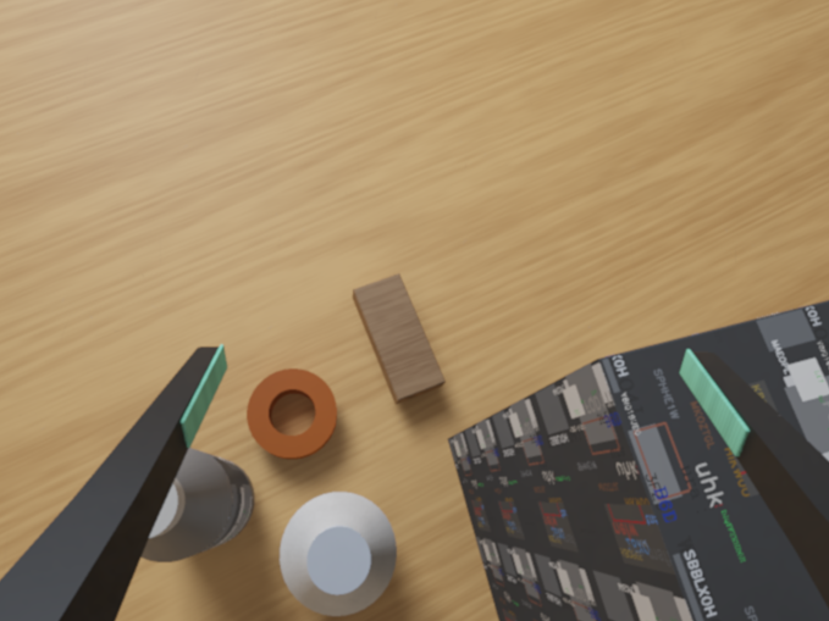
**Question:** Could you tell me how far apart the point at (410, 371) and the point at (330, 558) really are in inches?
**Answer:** 7 inches

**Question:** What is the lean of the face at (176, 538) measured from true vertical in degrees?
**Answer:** 28°

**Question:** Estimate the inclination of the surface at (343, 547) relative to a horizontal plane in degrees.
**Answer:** 0°

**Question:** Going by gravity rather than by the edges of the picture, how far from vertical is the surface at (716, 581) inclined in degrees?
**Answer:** 90°

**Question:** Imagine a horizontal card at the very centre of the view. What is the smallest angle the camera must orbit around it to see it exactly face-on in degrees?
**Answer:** 19°

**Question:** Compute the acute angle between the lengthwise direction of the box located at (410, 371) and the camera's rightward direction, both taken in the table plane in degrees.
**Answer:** 67°

